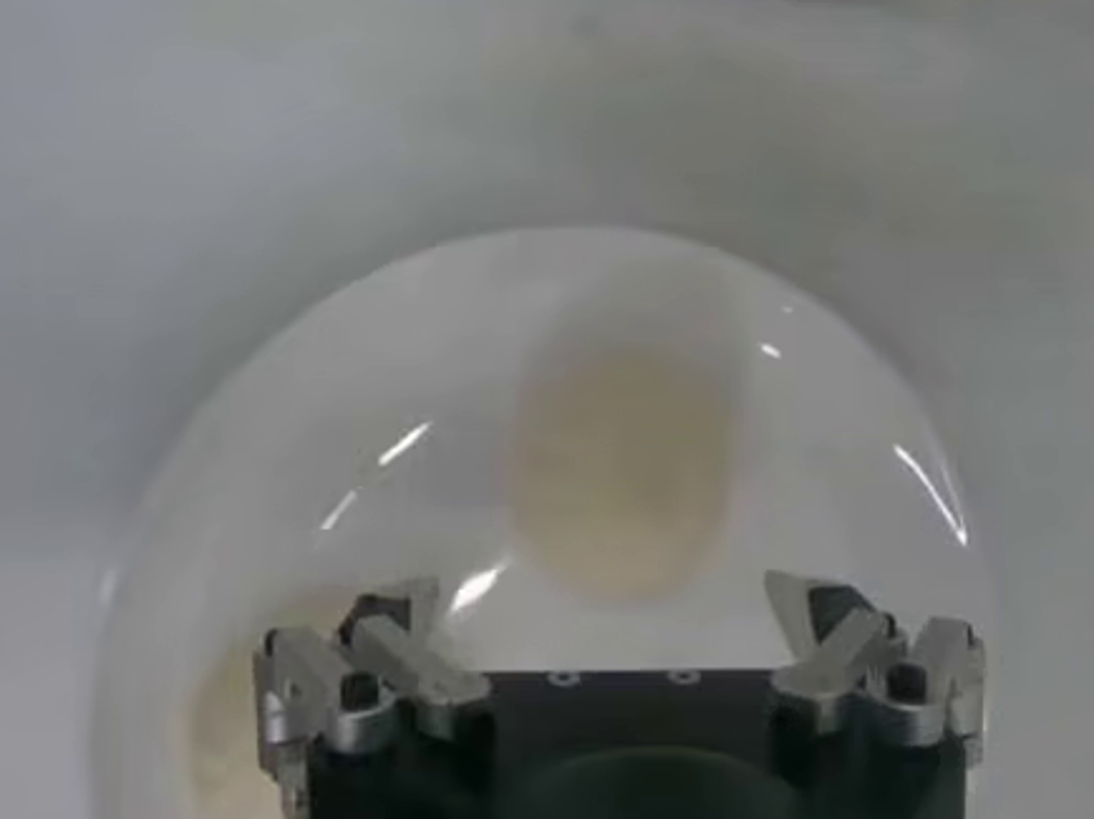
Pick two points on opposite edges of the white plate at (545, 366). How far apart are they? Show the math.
Real size ≈ 28.3 cm
Opposite edges: (109, 621), (905, 387)
Apparent size = √((905 - 109)² + (621 - 387)²) = 830 px
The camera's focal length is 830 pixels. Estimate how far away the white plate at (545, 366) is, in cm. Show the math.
Depth = focal length × real size / apparent size = 830 × 28.3 / 830 = 28.3 cm
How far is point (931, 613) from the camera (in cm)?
32.2
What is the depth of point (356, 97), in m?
0.28
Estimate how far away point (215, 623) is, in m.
0.26
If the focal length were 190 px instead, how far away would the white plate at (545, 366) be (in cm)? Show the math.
Depth = focal length × real size / apparent size = 190 × 28.3 / 830 = 6.5 cm
